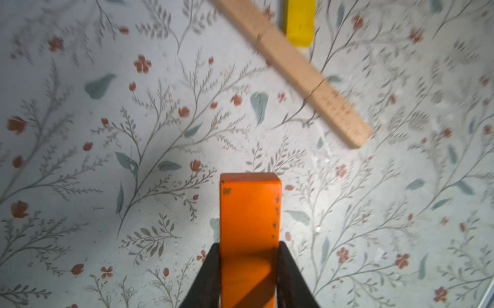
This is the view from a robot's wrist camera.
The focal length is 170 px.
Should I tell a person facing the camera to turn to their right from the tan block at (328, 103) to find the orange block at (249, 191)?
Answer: Yes.
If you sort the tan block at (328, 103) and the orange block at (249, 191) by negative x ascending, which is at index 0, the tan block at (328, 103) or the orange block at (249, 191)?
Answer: The tan block.
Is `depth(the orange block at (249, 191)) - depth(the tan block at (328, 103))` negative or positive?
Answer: Negative.
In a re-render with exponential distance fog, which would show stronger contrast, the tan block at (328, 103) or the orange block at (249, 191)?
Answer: The orange block.
